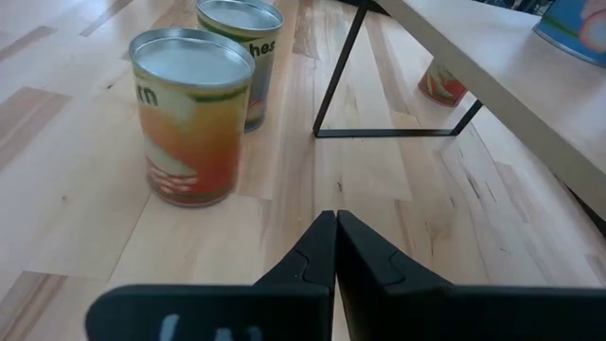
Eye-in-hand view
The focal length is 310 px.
Find the true width of the orange can.
(A) 1.9 centimetres
(B) 6.0 centimetres
(C) 2.7 centimetres
(D) 4.0 centimetres
B

wondering how long the orange can is
(A) 11.3 centimetres
(B) 22.7 centimetres
A

Tell me which of the shelf leg and the orange can sits nearer to the lens.
(A) the shelf leg
(B) the orange can
B

The orange can seen at (x=189, y=116) and the shelf leg seen at (x=338, y=70): distance?
(A) 3.8 centimetres
(B) 7.3 centimetres
(C) 14.1 centimetres
(D) 27.3 centimetres
C

